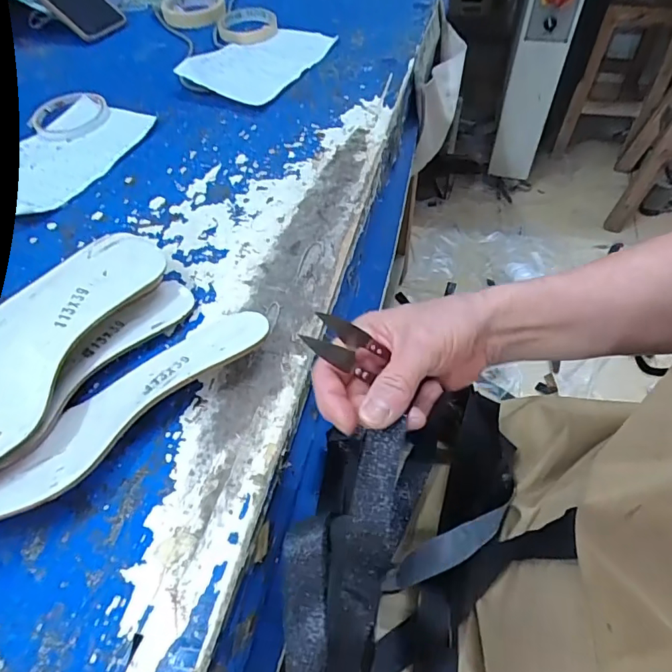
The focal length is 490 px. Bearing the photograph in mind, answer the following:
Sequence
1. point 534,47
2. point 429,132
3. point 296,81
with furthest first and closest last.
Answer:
point 534,47 > point 429,132 > point 296,81

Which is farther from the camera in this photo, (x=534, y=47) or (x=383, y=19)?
(x=534, y=47)

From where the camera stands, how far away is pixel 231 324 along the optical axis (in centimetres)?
36.6

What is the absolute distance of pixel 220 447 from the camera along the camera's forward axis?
332 millimetres

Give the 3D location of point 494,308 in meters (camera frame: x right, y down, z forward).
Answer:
(0.096, -0.017, 0.295)

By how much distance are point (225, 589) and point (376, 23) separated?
26.95 inches

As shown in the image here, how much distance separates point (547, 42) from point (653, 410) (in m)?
1.178

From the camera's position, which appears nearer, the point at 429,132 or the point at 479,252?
the point at 429,132

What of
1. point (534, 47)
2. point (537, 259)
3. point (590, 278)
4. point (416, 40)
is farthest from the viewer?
point (537, 259)

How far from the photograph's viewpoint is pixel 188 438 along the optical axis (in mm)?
337

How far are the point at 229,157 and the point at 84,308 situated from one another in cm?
24.5

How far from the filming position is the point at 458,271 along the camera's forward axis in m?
1.288

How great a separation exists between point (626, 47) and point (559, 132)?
1.142ft

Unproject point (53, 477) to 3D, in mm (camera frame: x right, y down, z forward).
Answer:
(-172, 86, 295)

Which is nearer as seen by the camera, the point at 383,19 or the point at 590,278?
the point at 590,278

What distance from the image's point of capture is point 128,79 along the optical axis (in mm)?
608

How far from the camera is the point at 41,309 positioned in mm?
351

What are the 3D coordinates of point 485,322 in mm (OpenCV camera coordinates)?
(89, -8, 290)

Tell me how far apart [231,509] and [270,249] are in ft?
0.750

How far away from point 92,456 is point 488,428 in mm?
294

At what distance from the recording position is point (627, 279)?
311 millimetres

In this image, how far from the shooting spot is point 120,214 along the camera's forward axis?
0.471m

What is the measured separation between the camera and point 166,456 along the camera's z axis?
328 millimetres
